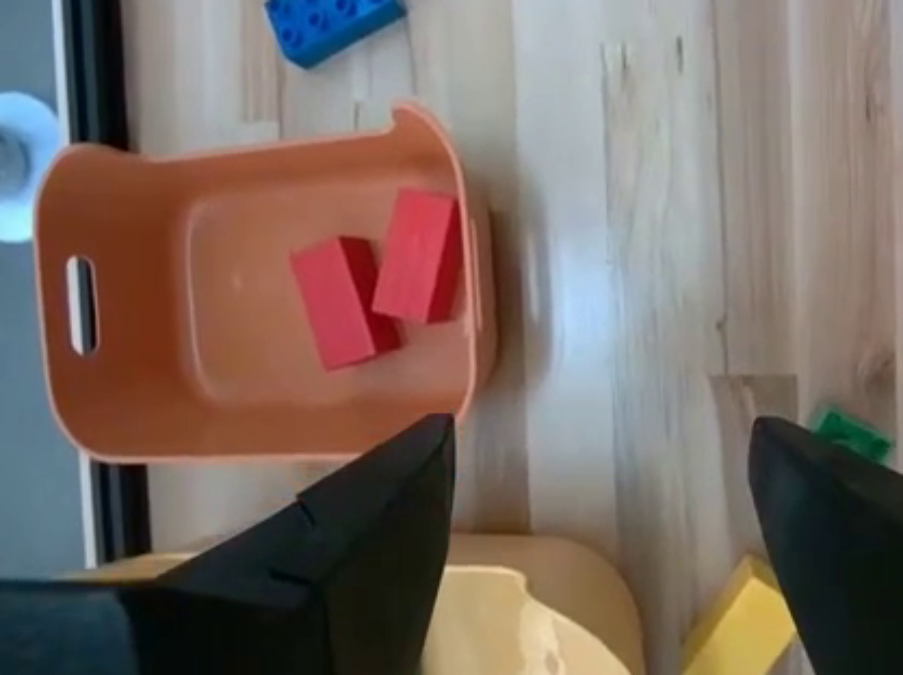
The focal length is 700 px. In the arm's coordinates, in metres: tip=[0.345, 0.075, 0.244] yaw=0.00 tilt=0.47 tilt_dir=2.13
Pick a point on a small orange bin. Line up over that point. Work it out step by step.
Small orange bin: pixel (256, 284)
Spot straight below the gripper: (697, 386)
Offset right in the image ≈ -0.230 m
Offset up in the image ≈ 0.055 m
Image right, in the arm's axes = (cos(yaw), sin(yaw)) = (cos(0.00), sin(0.00)) = (1.000, 0.000)
Image up, in the arm's axes = (-sin(yaw), cos(yaw)) = (0.000, 1.000)
Move = offset right * image right + offset up * image up = -0.230 * (1.000, 0.000) + 0.055 * (0.000, 1.000) = (-0.230, 0.055) m
Target = tip + move = (0.345, 0.075) + (-0.230, 0.055) = (0.115, 0.130) m
Distance to move = sqrt((-0.230)^2 + 0.055^2) = 0.236 m
Lined up already (within 0.02 m)? 0.236 >= 0.02, so no
